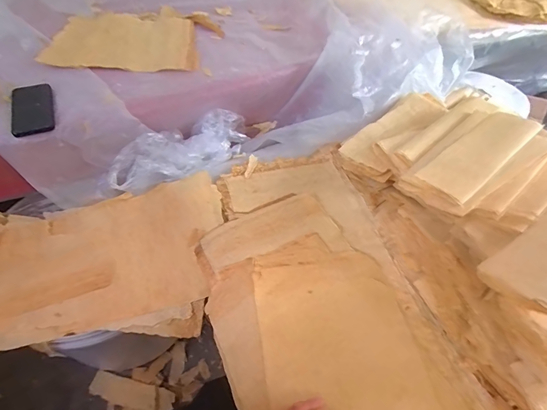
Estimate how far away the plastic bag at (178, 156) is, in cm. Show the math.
Opposite edges: (107, 176), (244, 127)
True size ≈ 35.3 cm
Size in pixels = √((244 − 107)² + (176 − 127)²) = 145 px
Focal length ≈ 340 px
Depth = focal length × true size ÷ size in pixels = 340 × 35.3 ÷ 145 = 82.8 cm
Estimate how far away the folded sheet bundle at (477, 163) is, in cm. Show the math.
Opposite edges: (423, 202), (537, 122)
True size ≈ 25.9 cm
Size in pixels = √((537 − 423)² + (202 − 122)²) = 139 px
Depth = focal length × true size ÷ size in pixels = 340 × 25.9 ÷ 139 = 63.4 cm
